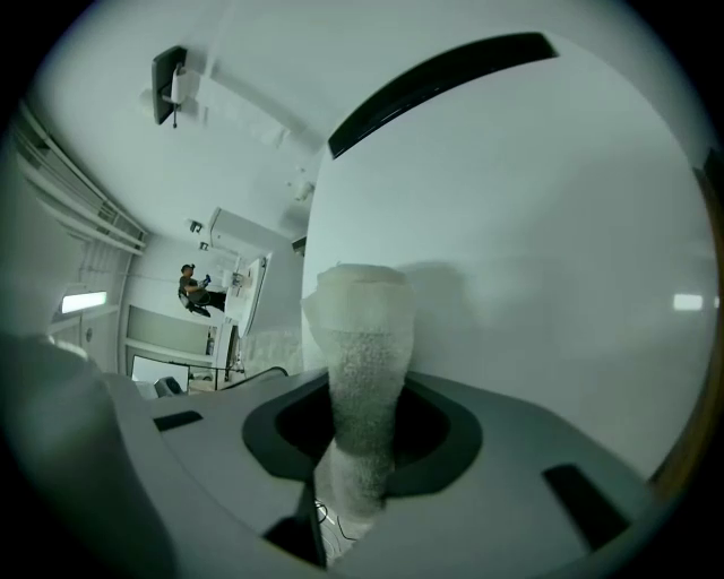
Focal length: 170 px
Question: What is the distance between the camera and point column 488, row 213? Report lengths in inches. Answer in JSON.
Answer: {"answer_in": 3.3}

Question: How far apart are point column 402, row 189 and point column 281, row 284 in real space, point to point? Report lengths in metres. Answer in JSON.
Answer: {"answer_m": 0.829}

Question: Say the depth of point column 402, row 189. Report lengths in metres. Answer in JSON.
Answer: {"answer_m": 0.129}

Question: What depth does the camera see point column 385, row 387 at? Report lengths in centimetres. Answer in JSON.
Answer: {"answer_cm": 7.8}

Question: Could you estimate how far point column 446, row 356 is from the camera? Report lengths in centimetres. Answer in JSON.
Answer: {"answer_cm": 9.5}

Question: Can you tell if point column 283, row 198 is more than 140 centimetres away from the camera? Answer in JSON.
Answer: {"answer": false}

